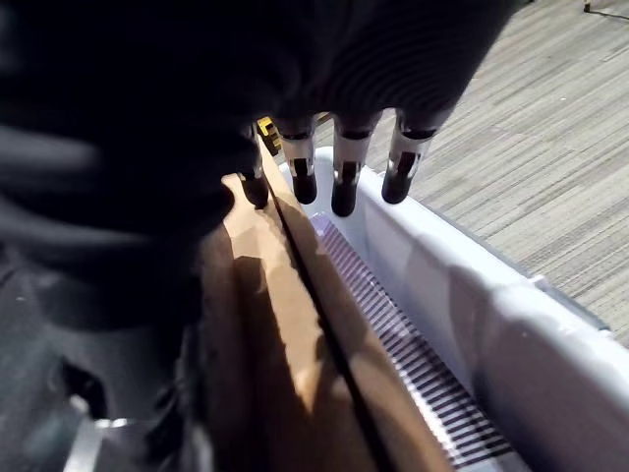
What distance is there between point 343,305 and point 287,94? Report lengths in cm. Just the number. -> 6
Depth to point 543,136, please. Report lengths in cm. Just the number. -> 84
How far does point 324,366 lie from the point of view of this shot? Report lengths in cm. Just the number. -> 9
